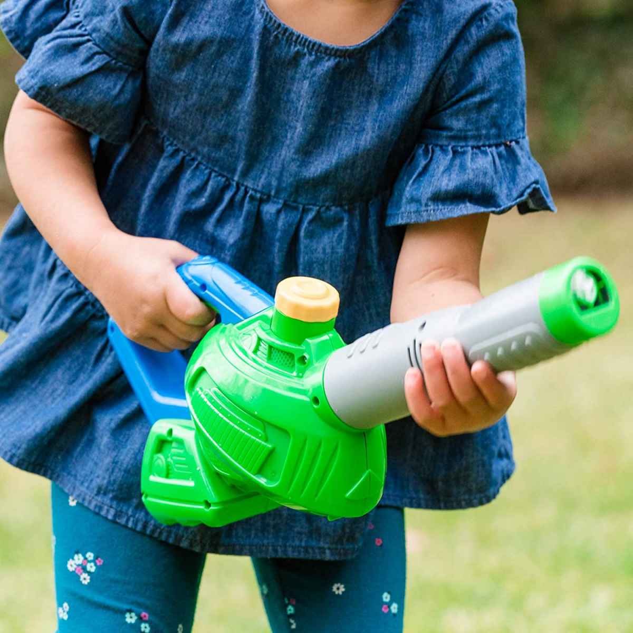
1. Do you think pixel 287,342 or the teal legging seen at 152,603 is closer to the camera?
Pretty sure it's pixel 287,342.
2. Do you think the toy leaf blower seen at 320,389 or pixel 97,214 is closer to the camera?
Pretty sure it's the toy leaf blower seen at 320,389.
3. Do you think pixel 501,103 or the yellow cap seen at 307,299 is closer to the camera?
Pretty sure it's the yellow cap seen at 307,299.
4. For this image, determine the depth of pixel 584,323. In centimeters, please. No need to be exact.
It's 96 centimeters away.
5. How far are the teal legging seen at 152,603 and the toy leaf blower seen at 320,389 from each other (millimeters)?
Straight line: 300 millimeters.
